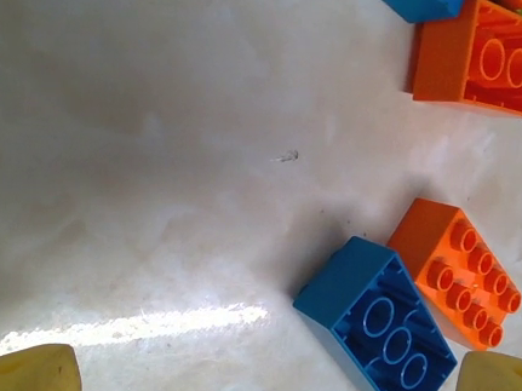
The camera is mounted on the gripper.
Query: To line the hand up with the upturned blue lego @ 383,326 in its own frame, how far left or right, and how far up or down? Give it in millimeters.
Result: 36 millimeters to the right, 30 millimeters down
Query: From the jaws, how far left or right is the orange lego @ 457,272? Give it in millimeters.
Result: 68 millimeters to the right
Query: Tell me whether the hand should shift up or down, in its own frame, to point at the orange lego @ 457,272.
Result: down
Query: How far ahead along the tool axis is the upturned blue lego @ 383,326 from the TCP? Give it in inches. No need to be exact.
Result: 2 inches
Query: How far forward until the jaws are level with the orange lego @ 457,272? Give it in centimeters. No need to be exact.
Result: 7 centimeters
